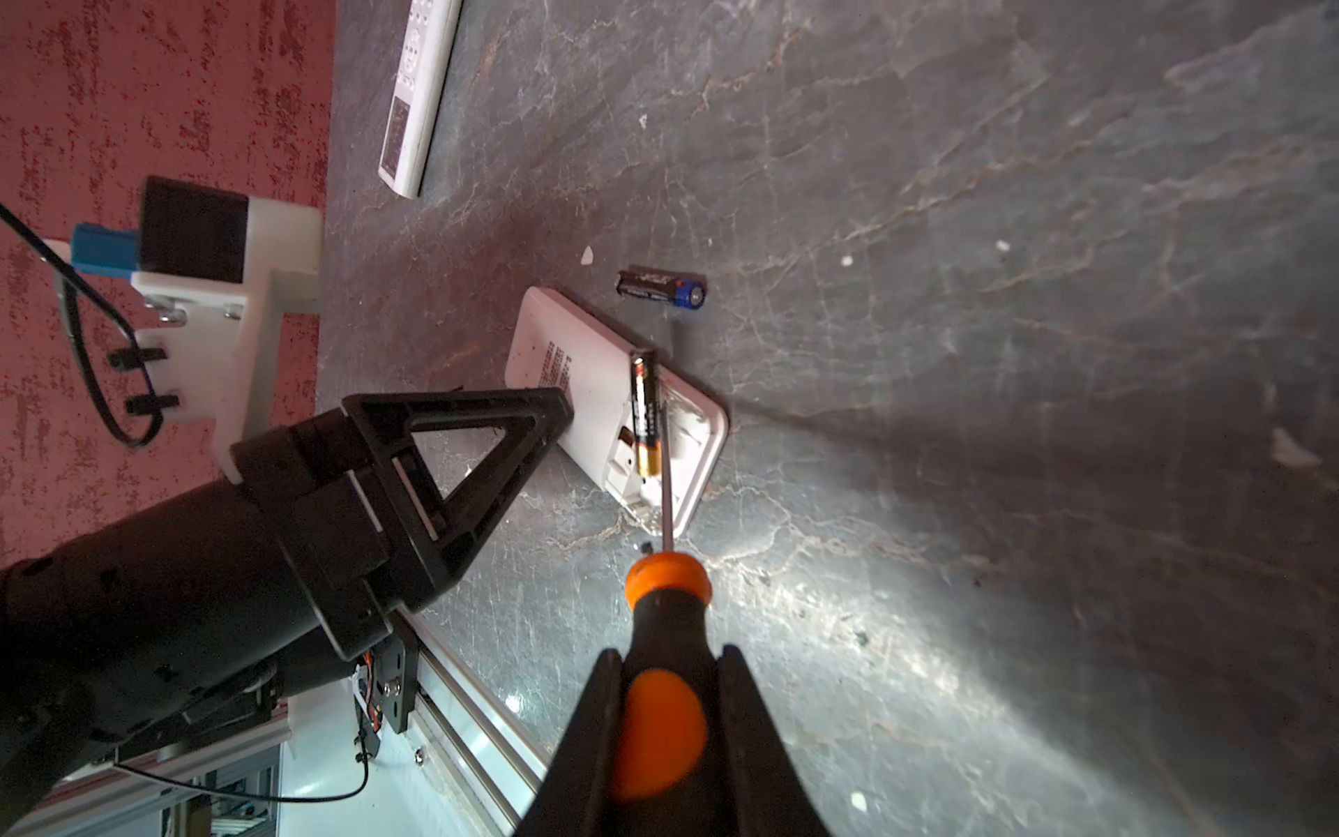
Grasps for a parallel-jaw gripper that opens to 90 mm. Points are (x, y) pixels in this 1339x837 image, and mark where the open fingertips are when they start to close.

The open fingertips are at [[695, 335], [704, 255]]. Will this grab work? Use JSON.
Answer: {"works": true}

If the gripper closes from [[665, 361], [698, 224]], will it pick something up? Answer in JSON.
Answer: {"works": false, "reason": "blocked"}

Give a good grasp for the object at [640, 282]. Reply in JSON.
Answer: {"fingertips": [[614, 281], [727, 296]]}

